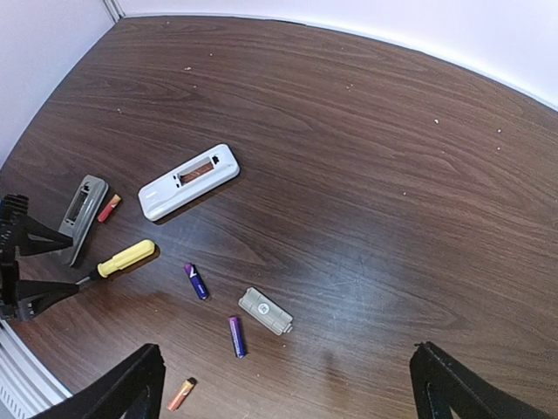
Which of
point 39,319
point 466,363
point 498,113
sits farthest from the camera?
point 498,113

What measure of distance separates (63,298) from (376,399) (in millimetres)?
357

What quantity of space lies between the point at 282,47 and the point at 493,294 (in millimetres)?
489

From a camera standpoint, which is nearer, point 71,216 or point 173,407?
point 173,407

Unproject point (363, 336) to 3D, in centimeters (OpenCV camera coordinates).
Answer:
(8.2, 13.3, 27.8)

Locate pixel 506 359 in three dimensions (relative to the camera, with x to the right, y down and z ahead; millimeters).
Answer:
(261, 177, 244)

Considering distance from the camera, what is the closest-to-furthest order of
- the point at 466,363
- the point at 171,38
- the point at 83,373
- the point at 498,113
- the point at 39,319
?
1. the point at 466,363
2. the point at 83,373
3. the point at 39,319
4. the point at 498,113
5. the point at 171,38

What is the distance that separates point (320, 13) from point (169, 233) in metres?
0.47

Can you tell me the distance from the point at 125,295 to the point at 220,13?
1.881 feet

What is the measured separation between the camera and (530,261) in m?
0.28

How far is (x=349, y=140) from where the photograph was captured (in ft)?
1.22

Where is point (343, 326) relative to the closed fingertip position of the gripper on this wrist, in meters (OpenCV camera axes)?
(0.061, 0.068, 0.192)

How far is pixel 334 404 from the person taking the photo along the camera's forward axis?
252mm

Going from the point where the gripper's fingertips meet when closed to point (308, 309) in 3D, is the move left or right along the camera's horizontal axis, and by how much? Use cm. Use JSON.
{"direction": "right", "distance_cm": 2.4}

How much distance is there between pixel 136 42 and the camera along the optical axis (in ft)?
1.74

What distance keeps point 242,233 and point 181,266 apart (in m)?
0.08

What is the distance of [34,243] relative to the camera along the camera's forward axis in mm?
271

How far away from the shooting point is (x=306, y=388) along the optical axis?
0.26 metres

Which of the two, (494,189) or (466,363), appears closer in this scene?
(466,363)

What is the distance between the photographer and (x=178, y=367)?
0.28 m

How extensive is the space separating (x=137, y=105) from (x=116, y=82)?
0.11m

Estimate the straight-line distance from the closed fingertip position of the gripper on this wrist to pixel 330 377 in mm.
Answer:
214

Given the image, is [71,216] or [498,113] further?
[498,113]

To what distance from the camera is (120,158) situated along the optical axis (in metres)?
0.40

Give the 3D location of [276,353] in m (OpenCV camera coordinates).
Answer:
(-0.007, 0.149, 0.279)

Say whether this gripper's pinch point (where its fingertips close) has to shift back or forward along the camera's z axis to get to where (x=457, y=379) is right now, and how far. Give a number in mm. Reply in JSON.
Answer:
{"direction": "back", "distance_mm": 30}

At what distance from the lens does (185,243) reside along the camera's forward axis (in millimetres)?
335
